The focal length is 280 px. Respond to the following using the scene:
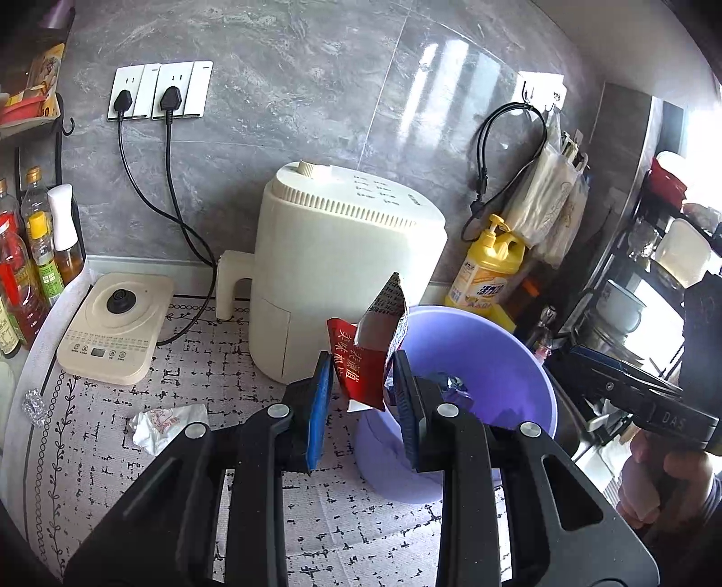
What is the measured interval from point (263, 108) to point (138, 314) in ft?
1.17

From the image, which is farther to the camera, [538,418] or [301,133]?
[301,133]

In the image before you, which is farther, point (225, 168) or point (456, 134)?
point (456, 134)

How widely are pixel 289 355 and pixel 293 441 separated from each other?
243 mm

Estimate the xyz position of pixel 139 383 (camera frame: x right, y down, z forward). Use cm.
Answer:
(-29.0, 12.3, 26.3)

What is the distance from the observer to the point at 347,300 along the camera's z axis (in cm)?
26.5

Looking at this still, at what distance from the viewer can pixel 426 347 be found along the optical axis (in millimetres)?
307

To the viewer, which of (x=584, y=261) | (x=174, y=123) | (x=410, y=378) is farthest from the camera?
(x=584, y=261)

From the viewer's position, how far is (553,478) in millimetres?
46

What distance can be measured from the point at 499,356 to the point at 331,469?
23.1 centimetres

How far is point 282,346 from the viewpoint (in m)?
0.30

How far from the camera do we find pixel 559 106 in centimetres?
40.7

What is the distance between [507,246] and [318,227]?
45.7 cm

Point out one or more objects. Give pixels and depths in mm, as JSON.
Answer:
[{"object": "red wrapper", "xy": [361, 379], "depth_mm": 112}, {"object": "purple bin", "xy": [497, 360], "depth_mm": 284}, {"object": "crumpled paper", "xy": [164, 424], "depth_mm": 228}, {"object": "worktop", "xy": [202, 360], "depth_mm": 334}]

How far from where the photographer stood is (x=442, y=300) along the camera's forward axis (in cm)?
62.7

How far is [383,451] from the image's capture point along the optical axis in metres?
0.20

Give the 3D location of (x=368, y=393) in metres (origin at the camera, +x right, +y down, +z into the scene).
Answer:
(0.004, 0.043, 0.111)

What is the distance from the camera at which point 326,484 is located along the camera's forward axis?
25.0 cm
